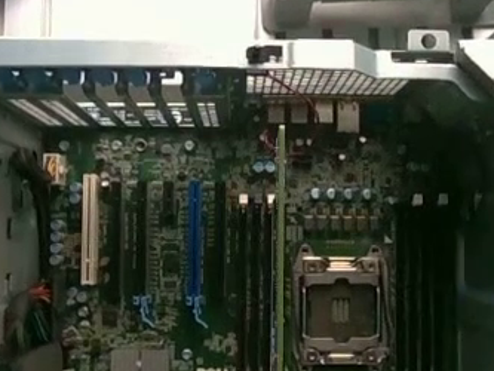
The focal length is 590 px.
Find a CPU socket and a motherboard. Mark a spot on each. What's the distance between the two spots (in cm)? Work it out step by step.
CPU socket: at (341, 291), depth ≈ 46.5 cm
Motherboard: at (255, 269), depth ≈ 46.7 cm
Offset across the image ≈ 7.1 cm
Depth offset = 46.7 − 46.5 = 0.2 cm
Straight-line distance = √(offset across the image² + depth offset²) = √(7.1² + 0.2²) = 7.1 cm
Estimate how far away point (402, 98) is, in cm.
44.0
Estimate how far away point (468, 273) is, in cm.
45.2
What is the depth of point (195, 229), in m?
0.463
